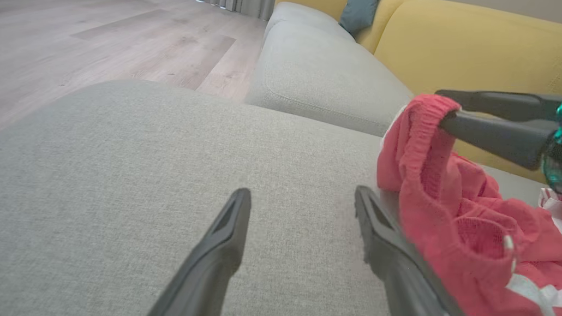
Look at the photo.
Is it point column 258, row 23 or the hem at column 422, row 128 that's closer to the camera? the hem at column 422, row 128
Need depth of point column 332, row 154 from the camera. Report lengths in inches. ~14.0 in
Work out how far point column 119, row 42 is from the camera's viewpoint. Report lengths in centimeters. ~154.6 cm
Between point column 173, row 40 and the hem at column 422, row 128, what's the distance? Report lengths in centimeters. ~198.8 cm
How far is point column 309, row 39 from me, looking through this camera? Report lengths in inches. ~42.3 in
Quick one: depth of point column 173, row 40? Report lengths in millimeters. ~1835 mm
